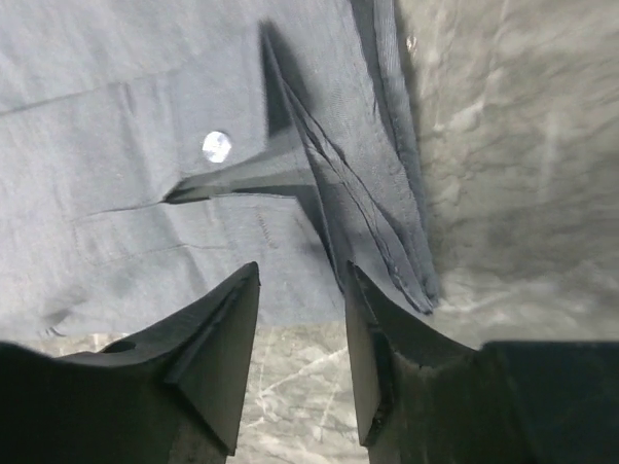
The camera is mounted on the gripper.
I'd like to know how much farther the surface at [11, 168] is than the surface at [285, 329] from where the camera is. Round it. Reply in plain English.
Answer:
The surface at [11, 168] is more remote from the camera than the surface at [285, 329] by 0.04m.
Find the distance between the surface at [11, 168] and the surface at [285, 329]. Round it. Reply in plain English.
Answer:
The 3D distance between the surface at [11, 168] and the surface at [285, 329] comes to 0.19m.
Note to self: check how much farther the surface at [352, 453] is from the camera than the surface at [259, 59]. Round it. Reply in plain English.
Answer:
The distance from the camera to the surface at [352, 453] exceeds that to the surface at [259, 59] by 0.08m.
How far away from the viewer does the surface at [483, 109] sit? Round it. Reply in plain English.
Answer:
The surface at [483, 109] sits 0.13m from the camera.
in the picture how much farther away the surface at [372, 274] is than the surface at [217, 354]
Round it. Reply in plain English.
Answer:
Along the viewing axis, the surface at [372, 274] lies beyond the surface at [217, 354] by 0.08m.
